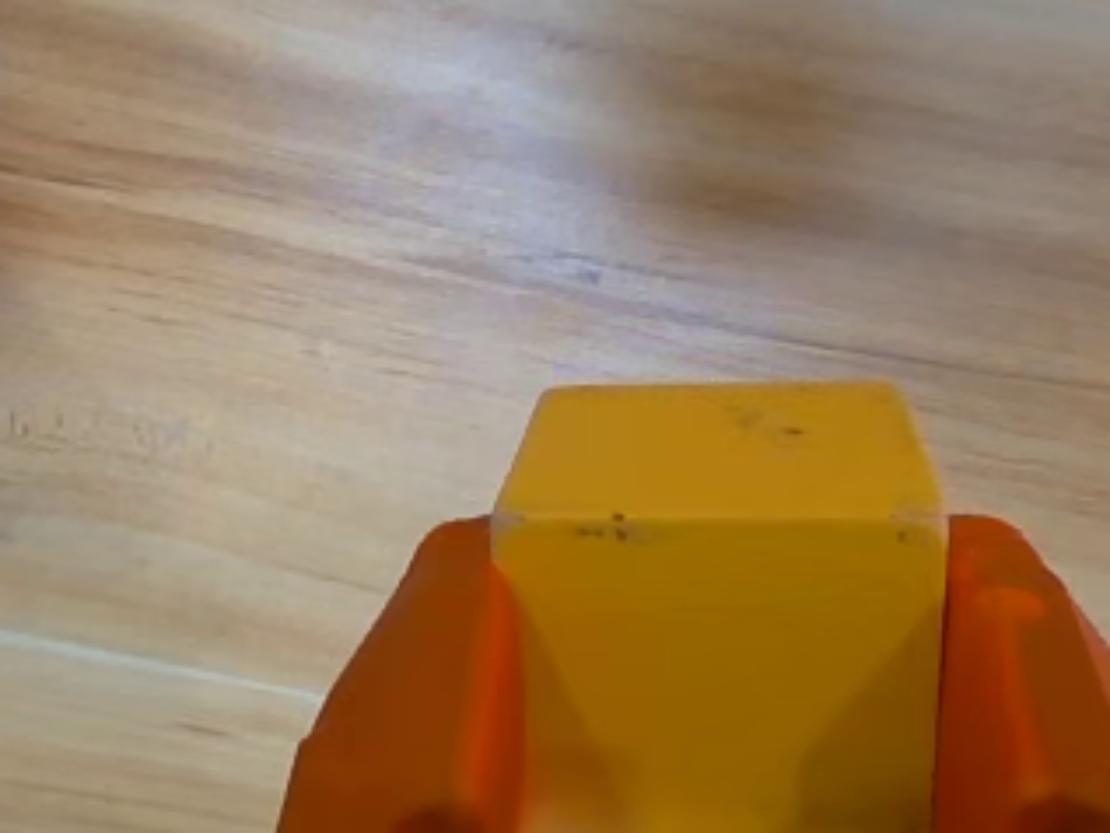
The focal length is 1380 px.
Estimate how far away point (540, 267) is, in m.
0.238
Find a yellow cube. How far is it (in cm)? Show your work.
Position in the image: (716, 551)
Edge pixels: (523, 628), (940, 628)
Size in the image = 940 − 523 = 417 px
Actual size ≈ 3.9 cm
Depth = focal length × actual size ÷ size in the image = 1380 × 3.9 ÷ 417 = 12.9 cm
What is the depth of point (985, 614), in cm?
12.0
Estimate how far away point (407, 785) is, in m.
0.103
